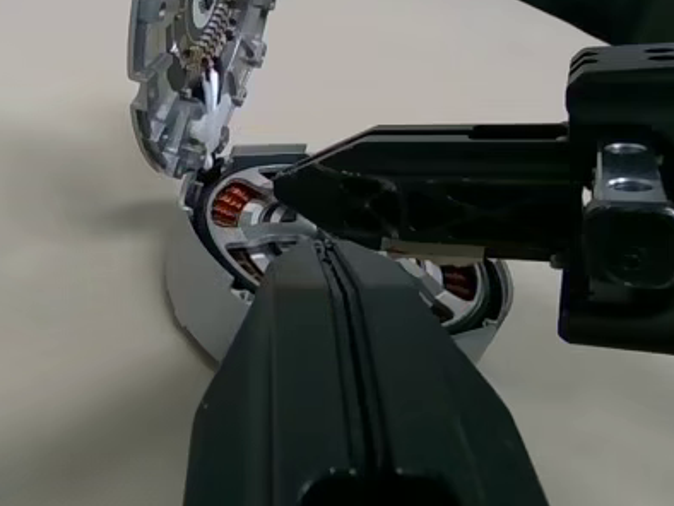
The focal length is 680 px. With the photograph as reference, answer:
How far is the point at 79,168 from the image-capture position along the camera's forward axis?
21.7 cm

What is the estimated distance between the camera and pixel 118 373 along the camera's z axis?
0.511ft

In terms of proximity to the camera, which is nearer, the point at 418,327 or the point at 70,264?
the point at 418,327

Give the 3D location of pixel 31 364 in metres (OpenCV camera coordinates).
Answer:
(-0.070, 0.026, 0.148)

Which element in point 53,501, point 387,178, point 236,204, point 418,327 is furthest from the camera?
point 236,204

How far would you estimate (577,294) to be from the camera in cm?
14.3

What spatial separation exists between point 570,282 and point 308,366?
9.2 centimetres

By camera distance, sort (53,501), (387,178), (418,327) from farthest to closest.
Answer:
1. (387,178)
2. (53,501)
3. (418,327)

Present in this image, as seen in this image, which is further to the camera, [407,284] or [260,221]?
[260,221]

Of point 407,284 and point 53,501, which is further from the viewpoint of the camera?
point 53,501

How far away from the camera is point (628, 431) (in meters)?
0.204

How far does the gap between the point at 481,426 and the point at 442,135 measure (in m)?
0.101

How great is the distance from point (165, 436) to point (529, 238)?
0.294 feet

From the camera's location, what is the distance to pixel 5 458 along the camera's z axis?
12.8 centimetres

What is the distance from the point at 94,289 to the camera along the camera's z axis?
175 millimetres

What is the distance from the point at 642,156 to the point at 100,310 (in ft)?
0.422

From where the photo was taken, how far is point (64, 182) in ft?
0.682

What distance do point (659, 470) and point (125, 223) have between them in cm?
16.7

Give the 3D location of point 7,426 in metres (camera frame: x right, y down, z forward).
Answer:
(-0.068, 0.036, 0.133)

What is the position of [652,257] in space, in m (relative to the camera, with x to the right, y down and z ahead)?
(0.049, 0.001, 0.111)

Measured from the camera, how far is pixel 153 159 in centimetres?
15.7

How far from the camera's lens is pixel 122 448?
0.458ft
